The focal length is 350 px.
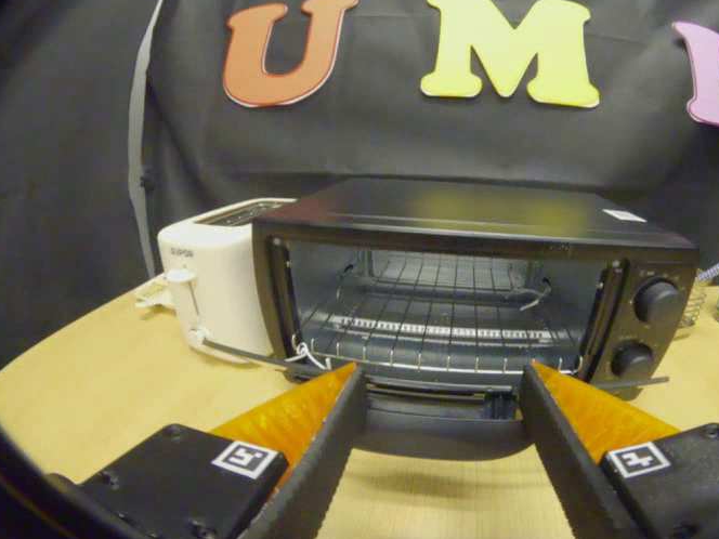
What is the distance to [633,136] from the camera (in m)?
0.432

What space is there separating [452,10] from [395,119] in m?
0.281

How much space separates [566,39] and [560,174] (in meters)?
0.312

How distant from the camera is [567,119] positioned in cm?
46.4

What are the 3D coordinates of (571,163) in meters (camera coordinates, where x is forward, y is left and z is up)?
(0.486, -0.353, 0.204)

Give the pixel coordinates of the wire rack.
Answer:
(433, 313)

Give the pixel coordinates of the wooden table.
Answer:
(103, 386)

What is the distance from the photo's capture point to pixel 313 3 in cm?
50.1

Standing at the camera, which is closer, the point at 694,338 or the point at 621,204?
the point at 694,338

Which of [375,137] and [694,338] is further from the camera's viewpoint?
[375,137]

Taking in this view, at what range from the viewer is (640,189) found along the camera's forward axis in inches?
18.08

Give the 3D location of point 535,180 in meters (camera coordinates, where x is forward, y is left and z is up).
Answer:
(0.513, -0.291, 0.171)

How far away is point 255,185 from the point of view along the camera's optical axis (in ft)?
2.089

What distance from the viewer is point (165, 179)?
0.688 meters

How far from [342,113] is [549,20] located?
0.449 metres

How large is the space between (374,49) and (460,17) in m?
0.178

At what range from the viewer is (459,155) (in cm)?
53.5

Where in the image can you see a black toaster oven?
(474,291)

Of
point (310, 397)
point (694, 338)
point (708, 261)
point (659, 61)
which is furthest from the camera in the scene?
point (708, 261)

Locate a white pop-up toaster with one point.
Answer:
(216, 279)

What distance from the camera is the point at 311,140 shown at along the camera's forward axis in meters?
0.585
